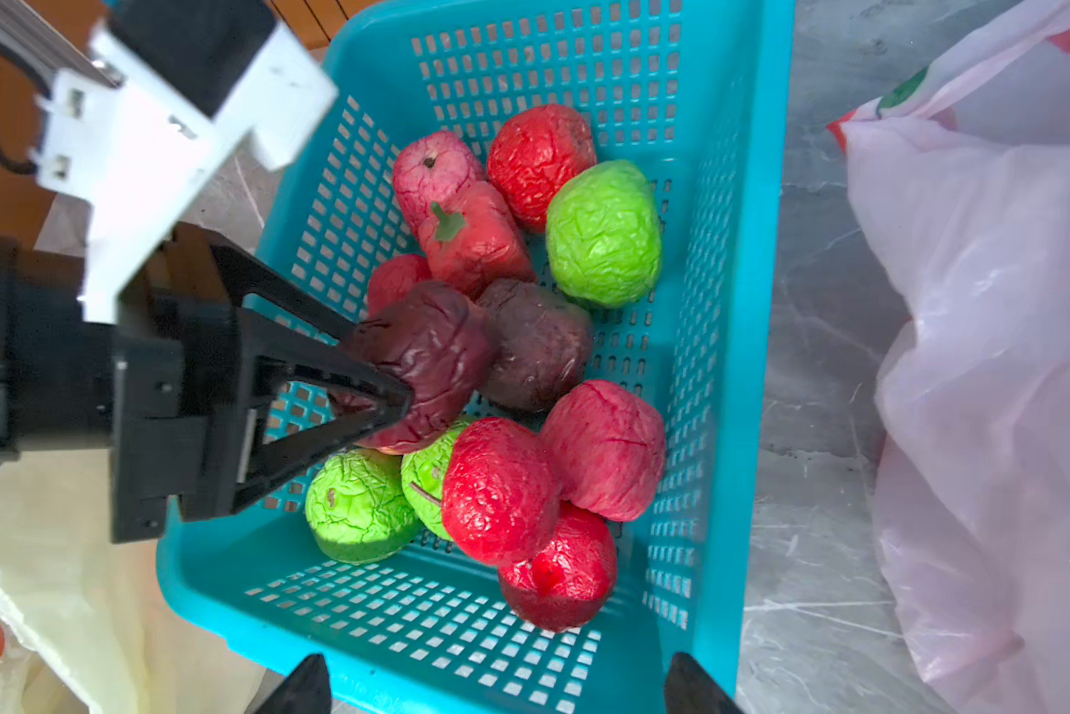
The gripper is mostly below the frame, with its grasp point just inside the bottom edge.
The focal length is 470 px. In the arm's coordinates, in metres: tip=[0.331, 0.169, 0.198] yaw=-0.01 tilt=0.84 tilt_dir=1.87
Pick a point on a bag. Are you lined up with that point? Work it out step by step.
Bag: pixel (1022, 223)
Spot straight below the gripper: (600, 624)
Offset right in the image ≈ 0.123 m
Offset up in the image ≈ 0.097 m
Image right, in the arm's axes = (cos(yaw), sin(yaw)) = (cos(-0.01), sin(-0.01)) = (1.000, -0.010)
Image up, in the arm's axes = (-sin(yaw), cos(yaw)) = (0.010, 1.000)
Move = offset right × image right + offset up × image up = 0.123 × (1.000, -0.010) + 0.097 × (0.010, 1.000) = (0.124, 0.096) m
Target = tip + move = (0.331, 0.169) + (0.124, 0.096) = (0.455, 0.265) m
Distance to move = √(0.124² + 0.096²) = 0.157 m
Lined up (within 0.02 m)? 0.157 ≥ 0.02, so no
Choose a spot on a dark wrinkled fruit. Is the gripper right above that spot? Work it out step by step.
Dark wrinkled fruit: pixel (544, 328)
Spot straight below the gripper: (600, 624)
Offset right in the image ≈ -0.017 m
Offset up in the image ≈ 0.138 m
Image right, in the arm's axes = (cos(yaw), sin(yaw)) = (cos(-0.01), sin(-0.01)) = (1.000, -0.010)
Image up, in the arm's axes = (-sin(yaw), cos(yaw)) = (0.010, 1.000)
Move = offset right × image right + offset up × image up = -0.017 × (1.000, -0.010) + 0.138 × (0.010, 1.000) = (-0.016, 0.138) m
Target = tip + move = (0.331, 0.169) + (-0.016, 0.138) = (0.315, 0.307) m
Distance to move = √((-0.016)² + 0.138²) = 0.139 m
Lined up (within 0.02 m)? 0.139 ≥ 0.02, so no
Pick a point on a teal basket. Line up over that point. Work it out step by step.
Teal basket: pixel (671, 71)
Spot straight below the gripper: (600, 624)
Offset right in the image ≈ 0.062 m
Offset up in the image ≈ 0.286 m
Image right, in the arm's axes = (cos(yaw), sin(yaw)) = (cos(-0.01), sin(-0.01)) = (1.000, -0.010)
Image up, in the arm's axes = (-sin(yaw), cos(yaw)) = (0.010, 1.000)
Move = offset right × image right + offset up × image up = 0.062 × (1.000, -0.010) + 0.286 × (0.010, 1.000) = (0.065, 0.285) m
Target = tip + move = (0.331, 0.169) + (0.065, 0.285) = (0.396, 0.454) m
Distance to move = √(0.065² + 0.285²) = 0.292 m
Lined up already (within 0.02 m)? 0.292 ≥ 0.02, so no
